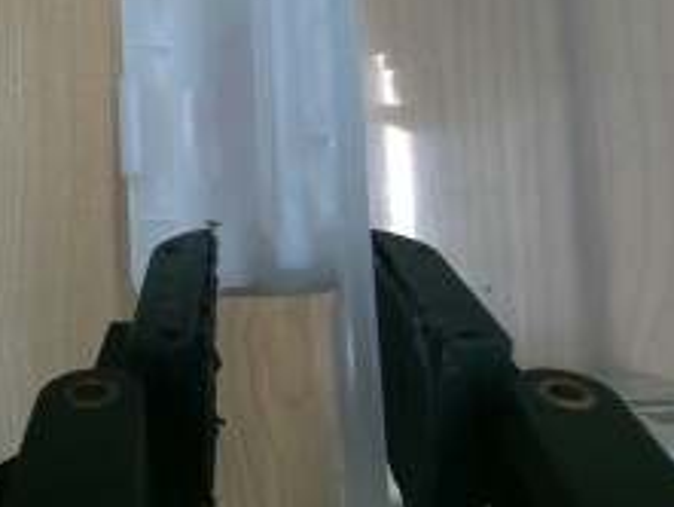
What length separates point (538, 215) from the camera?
189 millimetres

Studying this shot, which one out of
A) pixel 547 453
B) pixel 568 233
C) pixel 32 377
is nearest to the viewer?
pixel 547 453

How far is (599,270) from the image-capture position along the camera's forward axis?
0.626 ft

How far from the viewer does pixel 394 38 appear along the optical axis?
186mm

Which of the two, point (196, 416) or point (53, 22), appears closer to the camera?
point (196, 416)

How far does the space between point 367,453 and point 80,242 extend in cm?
11.7

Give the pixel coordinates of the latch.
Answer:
(129, 126)

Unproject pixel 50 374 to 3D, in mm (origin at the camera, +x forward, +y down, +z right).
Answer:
(169, 33, -77)

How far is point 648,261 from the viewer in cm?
19.3

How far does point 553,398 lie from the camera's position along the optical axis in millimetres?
75

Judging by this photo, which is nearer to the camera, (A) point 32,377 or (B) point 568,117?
(A) point 32,377

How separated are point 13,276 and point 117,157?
43mm

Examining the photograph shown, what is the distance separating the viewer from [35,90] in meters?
0.172

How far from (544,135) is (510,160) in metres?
0.011

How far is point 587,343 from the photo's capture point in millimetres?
189

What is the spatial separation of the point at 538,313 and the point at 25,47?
6.22 inches

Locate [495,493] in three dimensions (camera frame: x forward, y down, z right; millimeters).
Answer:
(78, 27, 17)

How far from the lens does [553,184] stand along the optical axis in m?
0.190
